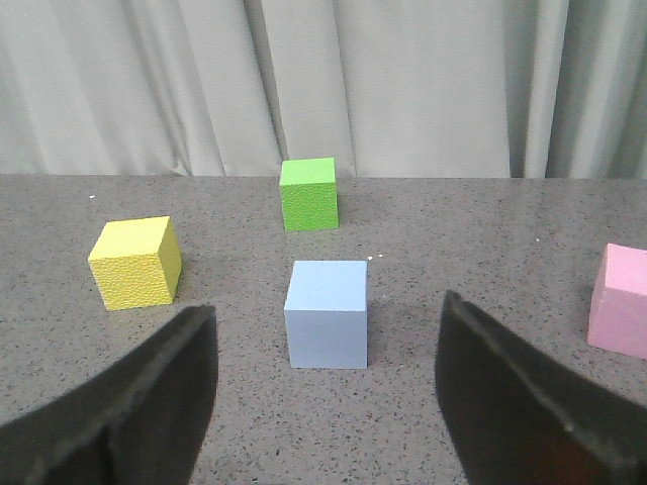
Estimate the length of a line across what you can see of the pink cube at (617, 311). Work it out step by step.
Real size ≈ 8.2 cm
Opposite edges: (617, 245), (617, 352)
Size in the image = 352 - 245 = 107 px
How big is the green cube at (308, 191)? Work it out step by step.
Real size ≈ 8.0 cm
Opposite edges: (306, 160), (311, 229)
Size in the image = √((311 - 306)² + (229 - 160)²) = 69 px
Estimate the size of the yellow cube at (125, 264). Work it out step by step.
Real size ≈ 8.7 cm
Opposite edges: (90, 268), (181, 258)
Size in the image = √((181 - 90)² + (268 - 258)²) = 92 px
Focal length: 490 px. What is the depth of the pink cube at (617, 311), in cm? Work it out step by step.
Depth = focal length · real size / size in the image = 490 · 8.2 / 107 = 37.6 cm
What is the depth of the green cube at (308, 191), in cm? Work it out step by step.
Depth = focal length · real size / size in the image = 490 · 8.0 / 69 = 56.8 cm
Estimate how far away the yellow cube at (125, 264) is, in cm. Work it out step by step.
Depth = focal length · real size / size in the image = 490 · 8.7 / 92 = 46.3 cm
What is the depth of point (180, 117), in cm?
66.5
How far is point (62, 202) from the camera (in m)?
0.658
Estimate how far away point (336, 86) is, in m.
0.599
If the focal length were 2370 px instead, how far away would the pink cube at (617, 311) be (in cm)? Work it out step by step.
Depth = focal length · real size / size in the image = 2370 · 8.2 / 107 = 181.6 cm
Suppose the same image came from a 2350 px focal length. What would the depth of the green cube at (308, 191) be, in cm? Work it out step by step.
Depth = focal length · real size / size in the image = 2350 · 8.0 / 69 = 272.5 cm
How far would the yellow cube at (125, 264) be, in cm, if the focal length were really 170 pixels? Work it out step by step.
Depth = focal length · real size / size in the image = 170 · 8.7 / 92 = 16.1 cm
